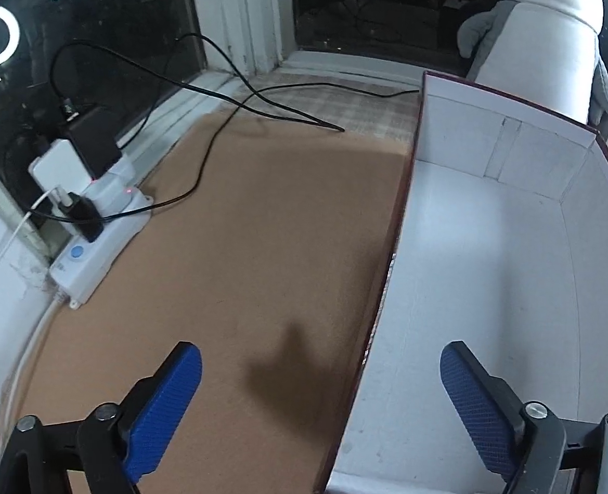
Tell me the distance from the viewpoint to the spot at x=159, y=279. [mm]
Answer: ~254 mm
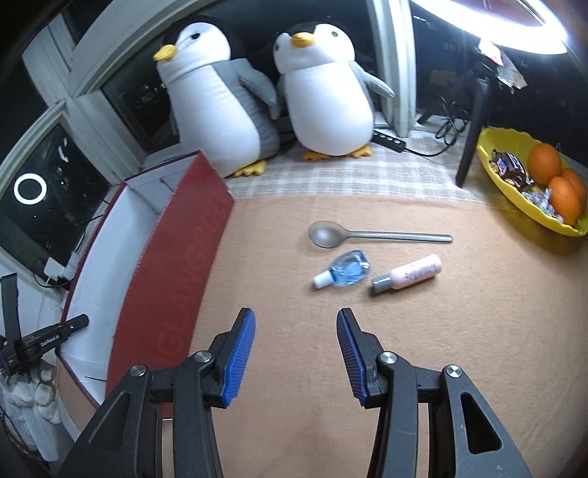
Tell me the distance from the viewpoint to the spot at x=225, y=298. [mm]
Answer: ~250 mm
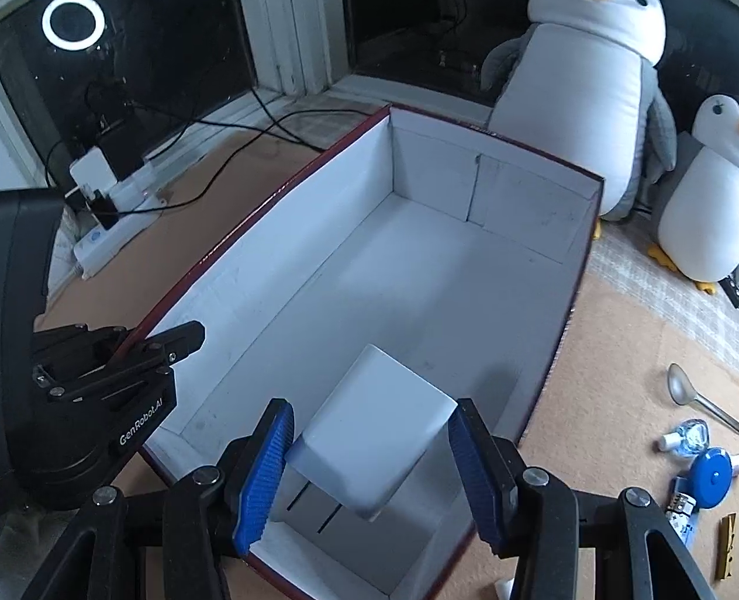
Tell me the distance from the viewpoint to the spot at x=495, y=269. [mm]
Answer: ~300 mm
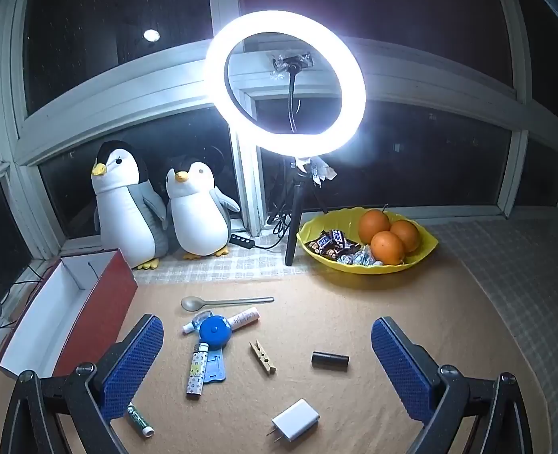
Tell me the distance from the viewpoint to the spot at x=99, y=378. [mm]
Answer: ~55 mm
